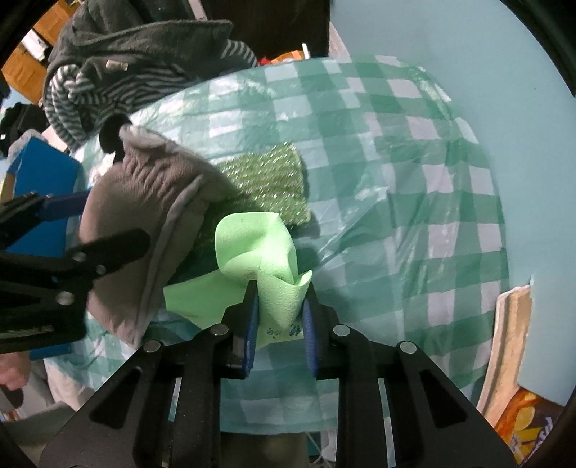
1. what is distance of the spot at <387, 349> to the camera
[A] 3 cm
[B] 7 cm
[B]
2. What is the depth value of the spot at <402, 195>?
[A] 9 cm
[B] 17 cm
[B]
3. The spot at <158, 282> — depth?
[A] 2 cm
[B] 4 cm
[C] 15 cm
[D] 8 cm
[C]
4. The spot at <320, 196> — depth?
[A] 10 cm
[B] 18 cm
[B]
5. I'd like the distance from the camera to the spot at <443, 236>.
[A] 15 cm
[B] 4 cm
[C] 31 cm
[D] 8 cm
[A]
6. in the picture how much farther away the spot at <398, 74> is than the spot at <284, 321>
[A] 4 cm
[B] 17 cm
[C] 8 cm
[C]
